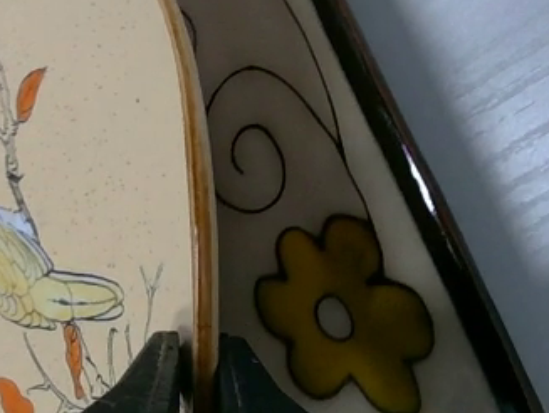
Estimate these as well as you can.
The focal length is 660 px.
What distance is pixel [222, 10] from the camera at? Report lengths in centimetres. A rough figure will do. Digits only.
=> 16
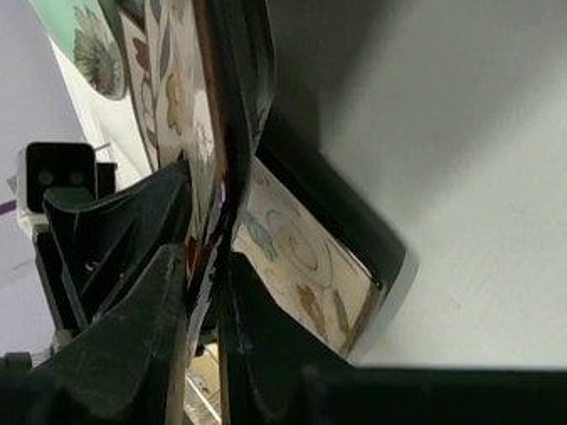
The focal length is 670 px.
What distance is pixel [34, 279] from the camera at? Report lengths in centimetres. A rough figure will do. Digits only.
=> 104
